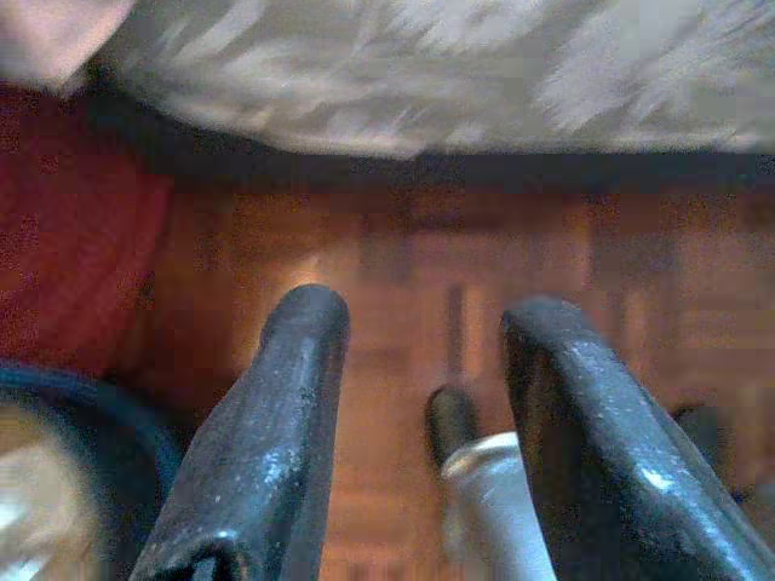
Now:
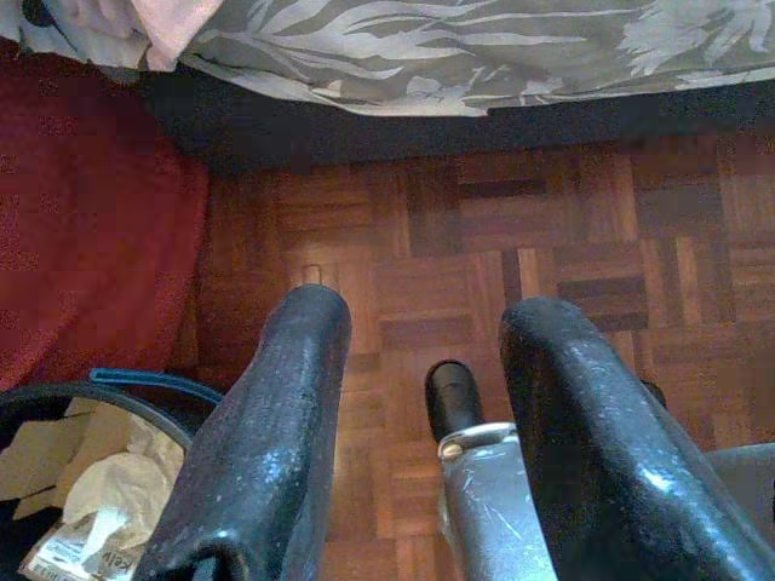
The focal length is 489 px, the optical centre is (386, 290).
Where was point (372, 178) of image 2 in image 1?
[328, 203]
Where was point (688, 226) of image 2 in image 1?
[642, 280]
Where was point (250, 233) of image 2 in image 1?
[207, 245]
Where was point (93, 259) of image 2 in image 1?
[27, 262]
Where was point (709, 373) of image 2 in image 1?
hidden
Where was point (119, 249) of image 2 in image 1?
[57, 254]
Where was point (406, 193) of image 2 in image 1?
[360, 220]
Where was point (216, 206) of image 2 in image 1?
[178, 217]
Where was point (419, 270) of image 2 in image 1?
[364, 298]
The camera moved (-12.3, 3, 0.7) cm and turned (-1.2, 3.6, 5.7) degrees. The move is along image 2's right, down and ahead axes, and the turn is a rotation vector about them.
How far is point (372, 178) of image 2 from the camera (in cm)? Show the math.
Same point in image 1: (328, 203)
Lens distortion: small
Corrected for the turn = (328, 203) rotated by (1.2, -3.6, -5.7) degrees = (287, 199)
Parallax in x = 287 − 372 = -85 px
Pixels from centre = 287 − 386 = -99 px
Depth = (focal length × move right − pixels from centre × move ahead) ÷ parallax = (489 × (-12.3) − (-99) × 0.7) ÷ (-85) = (-6014.7 − (-69.3)) ÷ (-85) = -5945.4 ÷ (-85) = 69.9 cm
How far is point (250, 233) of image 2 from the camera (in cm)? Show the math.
Same point in image 1: (207, 245)
Lens distortion: small
Corrected for the turn = (207, 245) rotated by (1.2, -3.6, -5.7) degrees = (167, 253)
Parallax in x = 167 − 250 = -83 px
Pixels from centre = 167 − 386 = -219 px
Depth = (focal length × move right − pixels from centre × move ahead) ÷ parallax = (489 × (-12.3) − (-219) × 0.7) ÷ (-83) = (-6014.7 − (-153.3)) ÷ (-83) = -5861.4 ÷ (-83) = 70.6 cm
